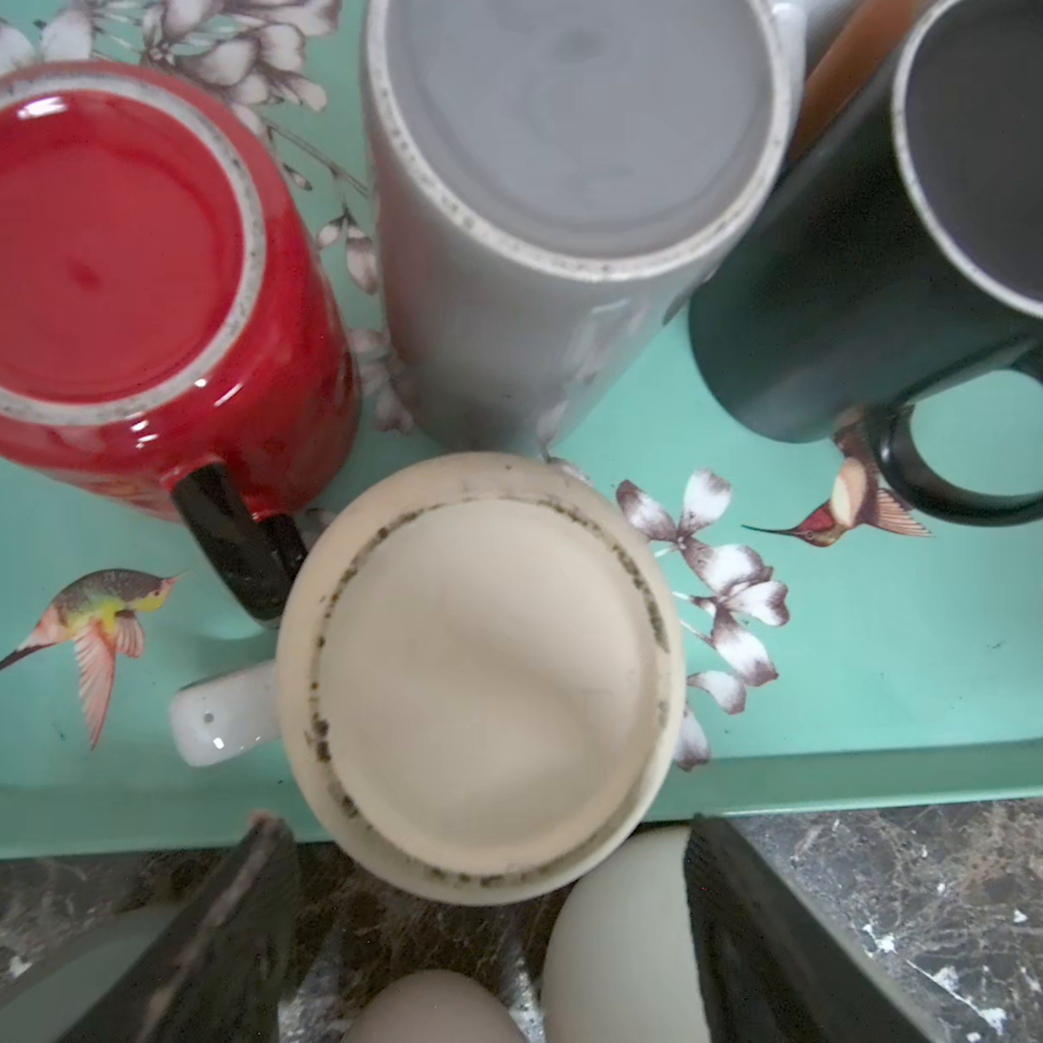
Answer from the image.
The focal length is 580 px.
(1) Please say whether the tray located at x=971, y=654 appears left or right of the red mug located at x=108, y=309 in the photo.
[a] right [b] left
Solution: [a]
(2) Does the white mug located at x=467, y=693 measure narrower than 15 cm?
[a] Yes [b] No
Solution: [a]
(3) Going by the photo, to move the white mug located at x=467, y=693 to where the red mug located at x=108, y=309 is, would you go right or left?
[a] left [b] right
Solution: [a]
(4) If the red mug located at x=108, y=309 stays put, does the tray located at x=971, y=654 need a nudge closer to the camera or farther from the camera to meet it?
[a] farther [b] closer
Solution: [b]
